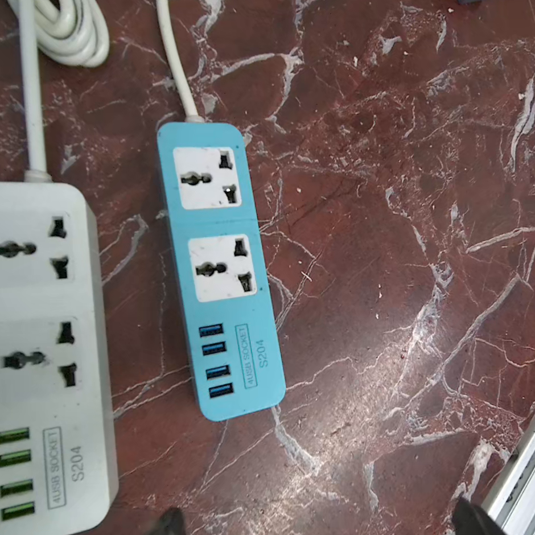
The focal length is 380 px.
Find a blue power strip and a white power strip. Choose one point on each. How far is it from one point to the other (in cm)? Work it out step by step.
Blue power strip: pixel (237, 367), depth ≈ 21.5 cm
White power strip: pixel (32, 241), depth ≈ 18.6 cm
Offset in the image plane ≈ 11.2 cm
Depth offset = 21.5 − 18.6 = 2.9 cm
Total distance = √(offset in the image plane² + depth offset²) = √(11.2² + 2.9²) = 11.6 cm
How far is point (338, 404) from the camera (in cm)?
26.6
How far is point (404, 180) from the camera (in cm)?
31.0
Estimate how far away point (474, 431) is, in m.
0.31
